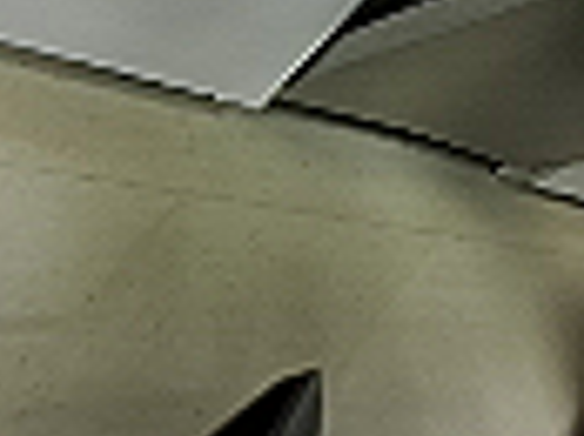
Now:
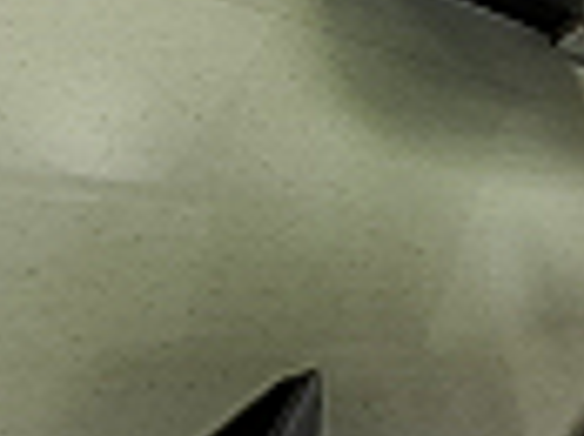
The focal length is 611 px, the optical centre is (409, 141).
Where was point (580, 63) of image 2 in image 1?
[516, 188]
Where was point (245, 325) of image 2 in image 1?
out of view
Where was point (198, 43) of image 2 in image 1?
[94, 244]
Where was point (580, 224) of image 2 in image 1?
[521, 382]
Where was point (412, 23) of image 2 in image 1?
[342, 173]
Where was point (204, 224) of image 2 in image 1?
out of view
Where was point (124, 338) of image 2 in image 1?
out of view
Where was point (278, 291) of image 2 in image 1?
out of view
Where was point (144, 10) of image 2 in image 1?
[30, 212]
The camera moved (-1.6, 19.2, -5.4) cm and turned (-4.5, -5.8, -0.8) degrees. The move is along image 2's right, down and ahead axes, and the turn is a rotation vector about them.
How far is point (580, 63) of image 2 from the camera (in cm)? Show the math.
Match in image 1: (516, 188)
Lens distortion: small
With the camera's turn undone = (516, 188) rotated by (4.5, 5.8, 0.8) degrees = (580, 142)
Disparity in y = 142 − 63 = 79 px
Pixels from centre = 142 − 141 = 1 px
Depth = (focal length × move down − pixels from centre × move ahead) / disparity = (611 × 19.2 − 1 × (-5.4)) / 79 = (11731.2 − (-5.4)) / 79 = 11736.6 / 79 = 148.6 cm
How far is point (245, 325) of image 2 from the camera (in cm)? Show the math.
Match in image 1: out of view, so can't triangulate
Depth ≈ 68.7 cm
